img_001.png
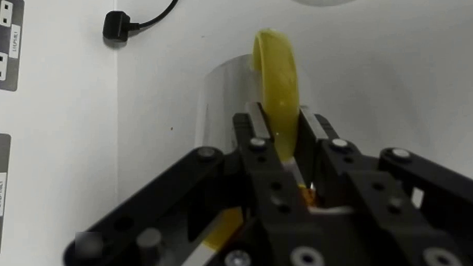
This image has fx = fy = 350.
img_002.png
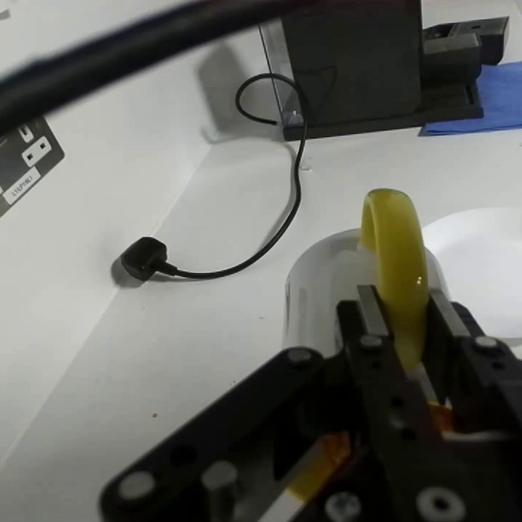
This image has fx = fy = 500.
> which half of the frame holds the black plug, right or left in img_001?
Left
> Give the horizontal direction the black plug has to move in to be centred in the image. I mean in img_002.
Right
